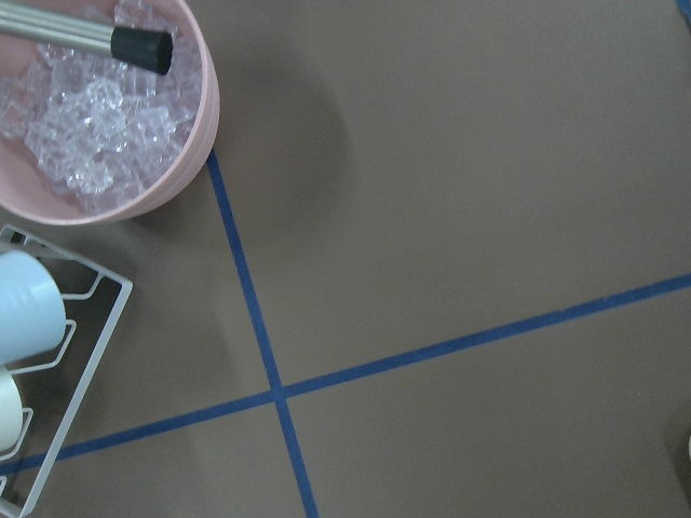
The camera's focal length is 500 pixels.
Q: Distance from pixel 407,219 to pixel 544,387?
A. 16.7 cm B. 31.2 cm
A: A.
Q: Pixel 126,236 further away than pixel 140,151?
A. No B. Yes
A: B.
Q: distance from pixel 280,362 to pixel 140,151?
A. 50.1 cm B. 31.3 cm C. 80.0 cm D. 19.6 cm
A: D.
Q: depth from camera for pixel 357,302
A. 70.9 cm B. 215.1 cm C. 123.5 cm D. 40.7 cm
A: D.
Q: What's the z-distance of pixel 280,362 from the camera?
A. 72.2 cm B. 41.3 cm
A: B.
